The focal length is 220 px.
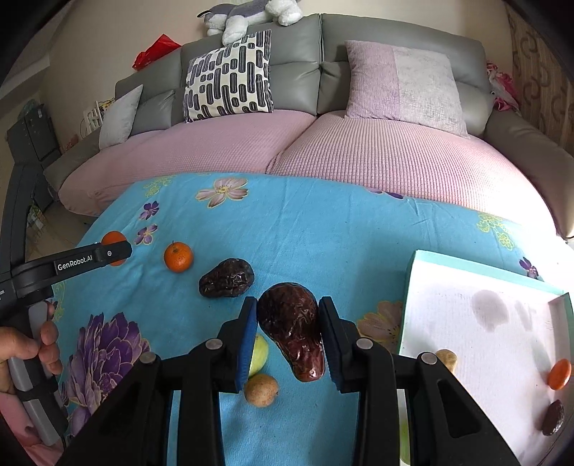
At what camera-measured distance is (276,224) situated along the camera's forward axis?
266 millimetres

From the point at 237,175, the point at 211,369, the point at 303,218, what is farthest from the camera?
the point at 237,175

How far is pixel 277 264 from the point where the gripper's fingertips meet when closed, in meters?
0.10

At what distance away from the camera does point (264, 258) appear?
0.23 meters

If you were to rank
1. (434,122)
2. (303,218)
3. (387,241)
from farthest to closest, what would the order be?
1. (434,122)
2. (303,218)
3. (387,241)

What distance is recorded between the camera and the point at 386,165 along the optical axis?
0.35 m

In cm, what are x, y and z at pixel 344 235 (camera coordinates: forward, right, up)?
(24.2, 6.6, 1.2)

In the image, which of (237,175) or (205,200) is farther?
(237,175)

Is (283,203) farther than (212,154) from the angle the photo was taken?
No

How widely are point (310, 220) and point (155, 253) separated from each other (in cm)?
20.7

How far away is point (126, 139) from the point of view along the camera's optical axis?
91.6 cm

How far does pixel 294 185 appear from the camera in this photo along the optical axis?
31.5 cm

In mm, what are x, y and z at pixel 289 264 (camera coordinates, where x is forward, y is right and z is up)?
(225, 4, -19)

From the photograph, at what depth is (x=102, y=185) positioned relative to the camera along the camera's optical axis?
598mm

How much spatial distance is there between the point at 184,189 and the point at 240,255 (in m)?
0.20

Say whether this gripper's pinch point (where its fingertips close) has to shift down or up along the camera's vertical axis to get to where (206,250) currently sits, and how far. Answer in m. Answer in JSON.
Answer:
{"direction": "up", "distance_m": 0.032}

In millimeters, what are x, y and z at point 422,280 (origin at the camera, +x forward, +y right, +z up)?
(188, 138, -34)

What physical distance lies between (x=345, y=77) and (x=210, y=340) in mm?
889

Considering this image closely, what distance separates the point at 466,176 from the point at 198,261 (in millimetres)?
482

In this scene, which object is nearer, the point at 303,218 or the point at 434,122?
the point at 303,218

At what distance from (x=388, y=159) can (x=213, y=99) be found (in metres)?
0.66

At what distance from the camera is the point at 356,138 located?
429 millimetres

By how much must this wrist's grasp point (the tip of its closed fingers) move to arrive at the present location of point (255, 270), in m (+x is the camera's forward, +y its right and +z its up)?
(0.095, -0.032, 0.012)

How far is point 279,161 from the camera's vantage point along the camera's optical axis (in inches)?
17.29

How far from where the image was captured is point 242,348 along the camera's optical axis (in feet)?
0.26

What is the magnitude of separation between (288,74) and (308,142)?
1.628ft

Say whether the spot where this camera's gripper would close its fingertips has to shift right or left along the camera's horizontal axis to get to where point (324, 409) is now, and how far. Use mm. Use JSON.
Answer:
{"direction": "right", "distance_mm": 28}
